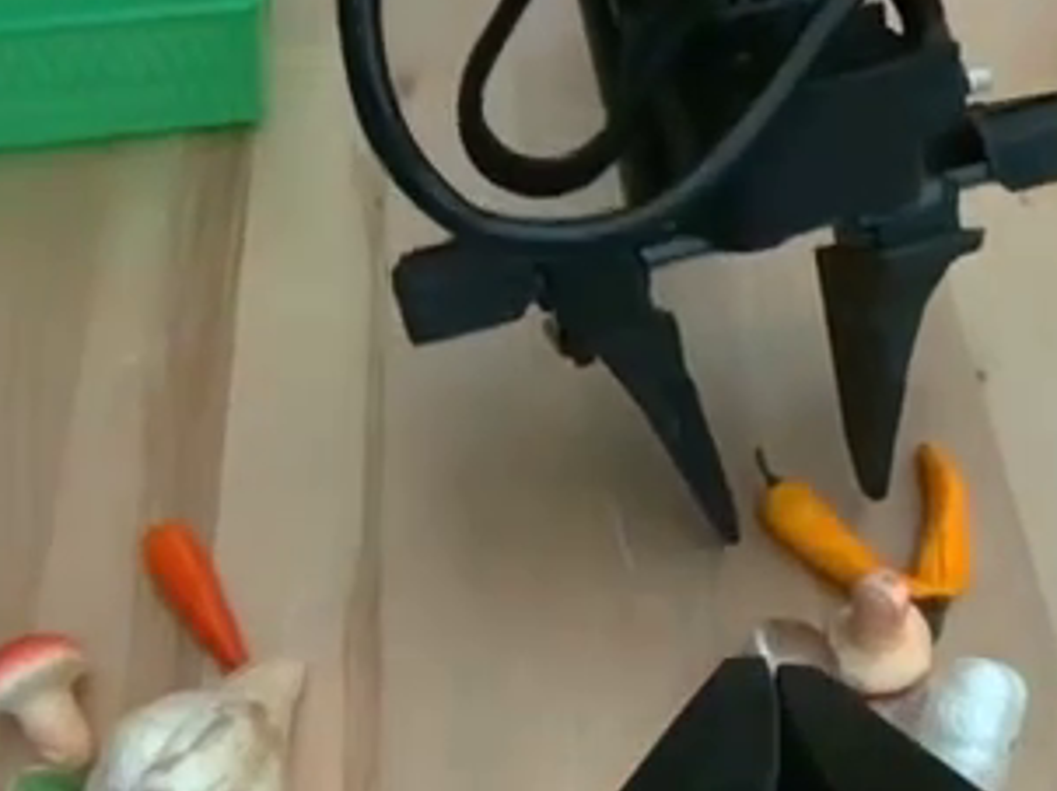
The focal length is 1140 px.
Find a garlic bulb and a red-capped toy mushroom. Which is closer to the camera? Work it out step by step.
Garlic bulb: pixel (190, 771), depth ≈ 24.5 cm
Red-capped toy mushroom: pixel (26, 677), depth ≈ 27.5 cm
Comparison: 24.5 < 27.5
Closer to the camera: garlic bulb
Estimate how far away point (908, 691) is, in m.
0.301
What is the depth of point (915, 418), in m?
0.355
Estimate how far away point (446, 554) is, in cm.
32.4
